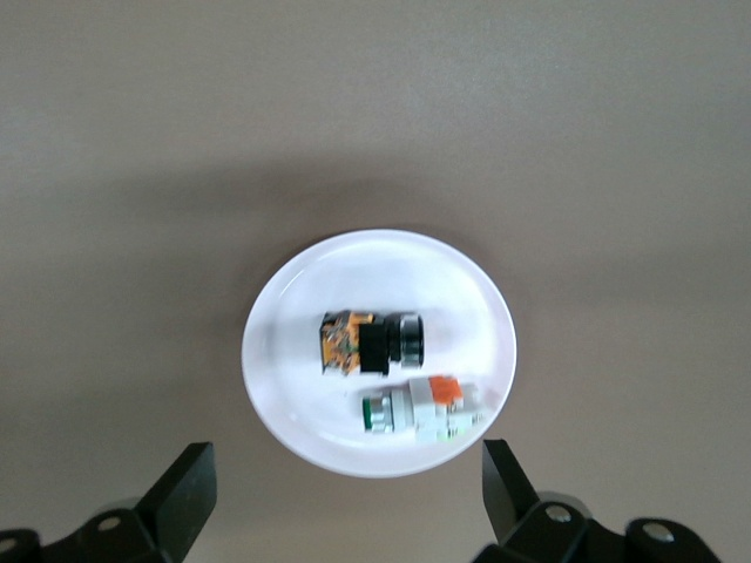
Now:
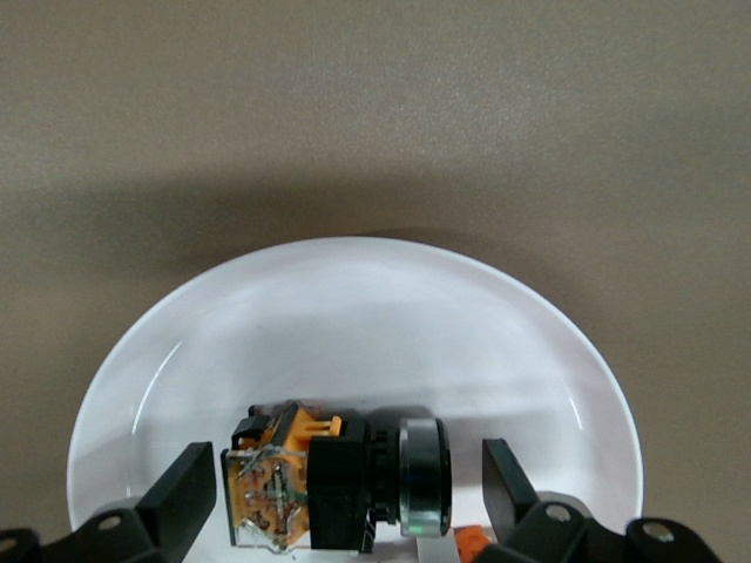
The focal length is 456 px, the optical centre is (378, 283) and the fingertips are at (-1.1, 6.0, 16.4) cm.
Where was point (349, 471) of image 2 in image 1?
[377, 336]
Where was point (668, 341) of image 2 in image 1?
[532, 278]
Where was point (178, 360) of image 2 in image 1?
[292, 289]
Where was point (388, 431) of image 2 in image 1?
[395, 321]
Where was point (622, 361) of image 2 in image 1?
[510, 288]
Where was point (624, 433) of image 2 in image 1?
[507, 322]
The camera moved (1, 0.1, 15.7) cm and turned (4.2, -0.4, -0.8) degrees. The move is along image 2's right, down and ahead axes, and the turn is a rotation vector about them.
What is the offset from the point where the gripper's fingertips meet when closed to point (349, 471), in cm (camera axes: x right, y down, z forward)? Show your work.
In image 1: (377, 336)
Lens distortion: small
Without the rotation = (377, 336) rotated by (-4.2, 0.4, 0.8) degrees = (379, 370)
Disparity in y = 370 − 471 = -101 px
Pixels from centre = 370 − 283 = 87 px
Depth = (focal length × move down − pixels from centre × move ahead) / disparity = (456 × 0.1 − 87 × 15.7) / (-101) = (45.6 − 1365.9) / (-101) = -1320.3 / (-101) = 13.1 cm
Right of the camera = (x − centre x) × depth / focal length = (349 − 378) × 13.1 / 456 = -0.8 cm
Down from the camera = (y − centre y) × depth / focal length = (471 − 283) × 13.1 / 456 = 5.4 cm
Offset = (right, down, depth) − fingertips = (-0.8, 5.4, 13.1) − (-1.1, 6.0, 16.4) = (0.3, -0.6, -3.3) cm
Between the fingers? maybe
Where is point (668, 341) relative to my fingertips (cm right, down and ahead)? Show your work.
In image 1: (532, 278)
Lens distortion: small
Without the rotation = (532, 278) rotated by (-4.2, 0.4, 0.8) degrees = (536, 314)
Disparity in x = 536 − 668 = -132 px
Pixels from centre = 536 − 378 = 158 px
Depth = (focal length × move right − pixels from centre × move ahead) / disparity = (456 × 1 − 158 × 15.7) / (-132) = (456 − 2480.6) / (-132) = -2024.6 / (-132) = 15.3 cm
Right of the camera ≈ 9.9 cm
Down from the camera ≈ 2.0 cm
Offset = (right, down, depth) − fingertips = (9.9, 2.0, 15.3) − (-1.1, 6.0, 16.4) = (11.0, -4.0, -1.1) cm
Between the fingers? no
